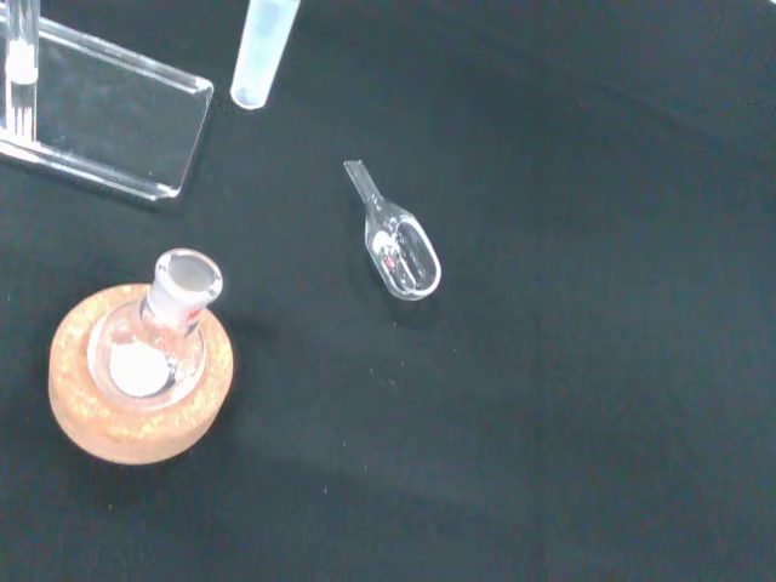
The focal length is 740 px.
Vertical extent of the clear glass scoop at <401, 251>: 2cm
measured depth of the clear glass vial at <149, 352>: 32cm
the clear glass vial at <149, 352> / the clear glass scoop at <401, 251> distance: 18cm
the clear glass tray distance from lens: 43cm
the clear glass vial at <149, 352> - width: 4cm
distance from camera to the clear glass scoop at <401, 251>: 46cm
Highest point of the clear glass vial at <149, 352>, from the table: 9cm
